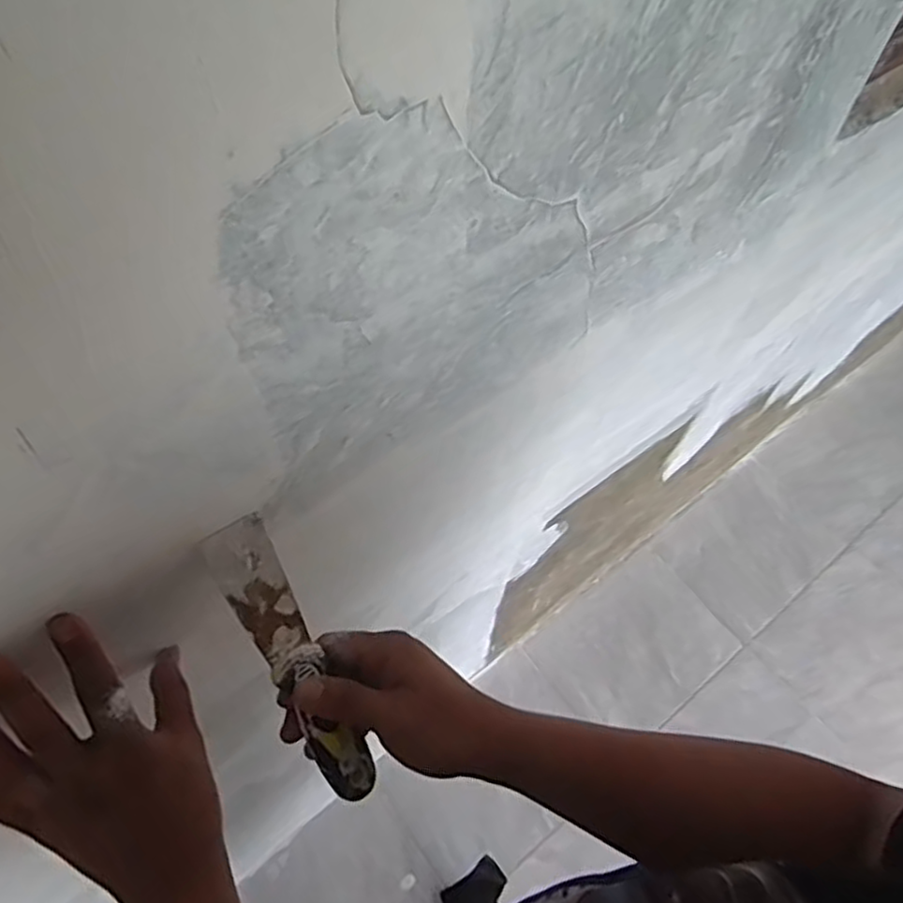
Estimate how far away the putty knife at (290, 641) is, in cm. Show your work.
Edge pixels: (227, 527), (356, 801)
Physical span across the view ≈ 17.7 cm
Span in the image = √((356 − 227)² + (801 − 527)²) = 303 px
Focal length ≈ 710 px
Distance from the camera = focal length × physical span / span in the image = 710 × 17.7 / 303 = 41.5 cm
